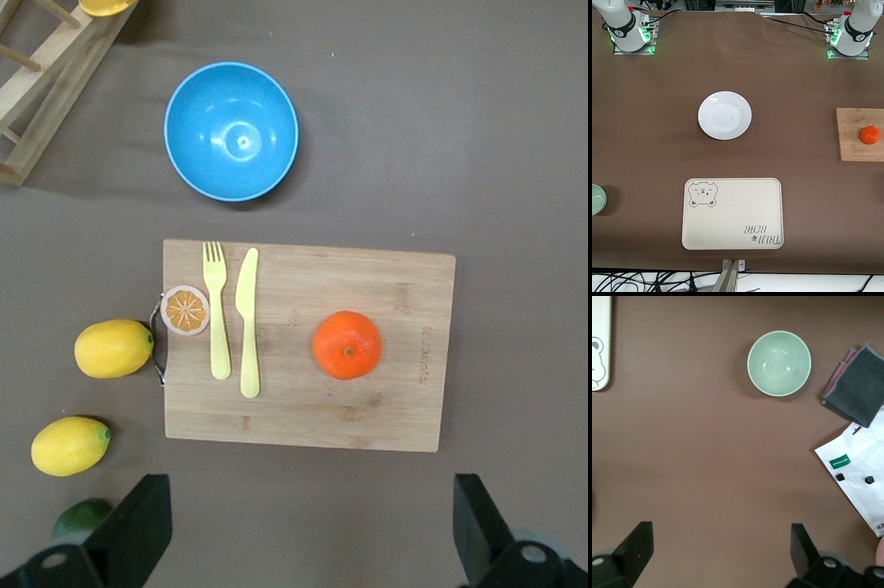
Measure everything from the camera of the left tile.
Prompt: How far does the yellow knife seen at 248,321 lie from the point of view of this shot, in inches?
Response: 21.6 in.

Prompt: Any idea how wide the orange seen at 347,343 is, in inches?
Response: Looks like 2.9 in.

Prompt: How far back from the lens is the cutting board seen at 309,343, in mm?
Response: The cutting board seen at 309,343 sits about 556 mm away.

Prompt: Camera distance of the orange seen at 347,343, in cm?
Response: About 49.5 cm.

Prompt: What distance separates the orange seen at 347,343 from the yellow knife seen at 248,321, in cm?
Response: They're about 12.6 cm apart.

